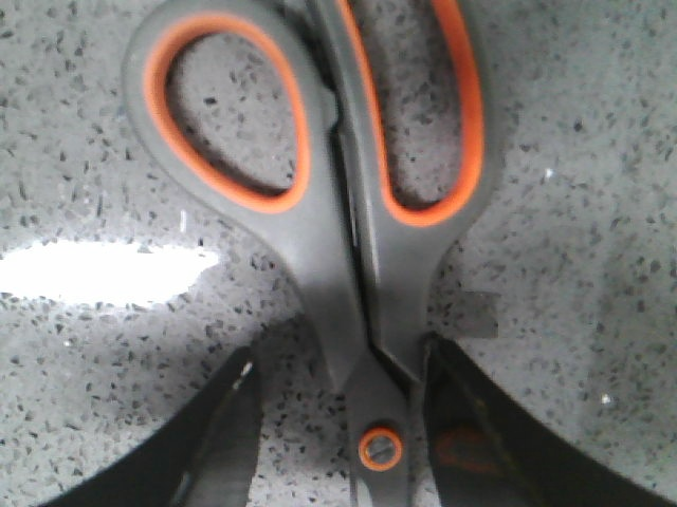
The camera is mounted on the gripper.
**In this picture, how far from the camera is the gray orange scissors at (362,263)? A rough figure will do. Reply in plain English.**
126 millimetres, roughly.

